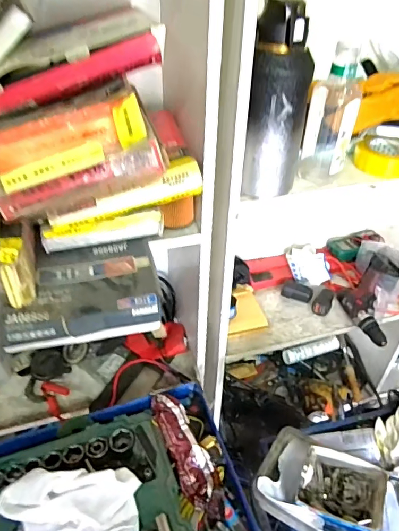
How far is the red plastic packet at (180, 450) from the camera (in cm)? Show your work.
Endpoints: (160, 393), (204, 508)
Real size ≈ 21.5 cm
Size in the image = √((204 - 160)² + (508 - 393)²) = 123 px
Focal length ≈ 420 px
Depth = focal length × real size / size in the image = 420 × 21.5 / 123 = 73.4 cm
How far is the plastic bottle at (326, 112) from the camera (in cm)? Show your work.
Endpoints: (347, 41), (319, 183)
Real size ≈ 26.7 cm
Size in the image = √((347 - 319)² + (183 - 41)²) = 145 px
Depth = focal length × real size / size in the image = 420 × 26.7 / 145 = 77.3 cm
